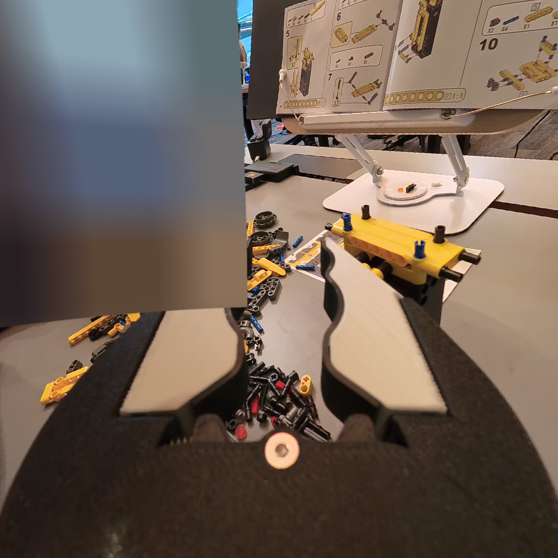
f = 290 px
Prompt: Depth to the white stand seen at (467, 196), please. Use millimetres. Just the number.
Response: 388

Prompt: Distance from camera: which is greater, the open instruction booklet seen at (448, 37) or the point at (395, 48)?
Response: point at (395, 48)

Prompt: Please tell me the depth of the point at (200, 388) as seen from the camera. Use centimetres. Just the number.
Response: 6.8

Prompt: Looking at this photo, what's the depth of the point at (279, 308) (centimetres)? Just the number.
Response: 31.2

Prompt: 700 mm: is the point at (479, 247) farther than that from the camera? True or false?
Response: False.

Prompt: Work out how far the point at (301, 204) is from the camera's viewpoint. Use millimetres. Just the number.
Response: 507

